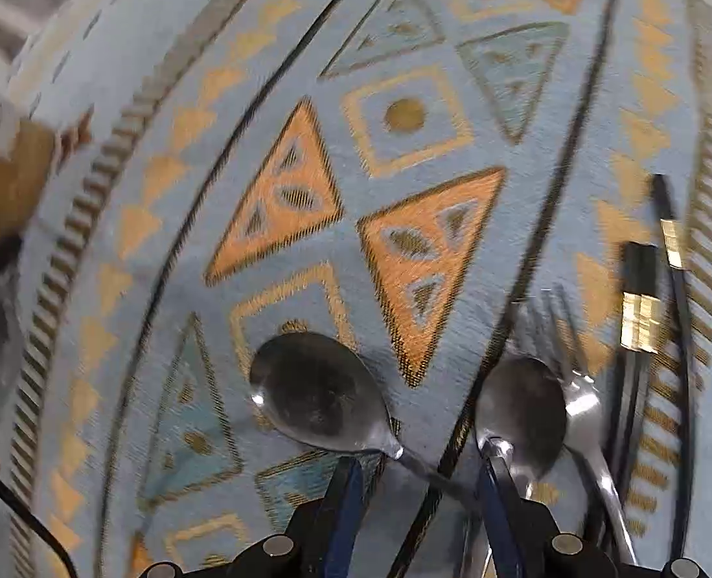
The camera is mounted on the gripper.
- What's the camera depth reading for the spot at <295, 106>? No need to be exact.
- about 17 cm
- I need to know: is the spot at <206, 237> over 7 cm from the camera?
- yes
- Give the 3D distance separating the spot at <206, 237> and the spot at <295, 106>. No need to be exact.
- about 7 cm
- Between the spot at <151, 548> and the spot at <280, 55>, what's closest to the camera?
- the spot at <151, 548>
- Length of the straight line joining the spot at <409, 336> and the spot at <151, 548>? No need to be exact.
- about 15 cm
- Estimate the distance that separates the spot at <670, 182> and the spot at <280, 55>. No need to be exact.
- about 19 cm
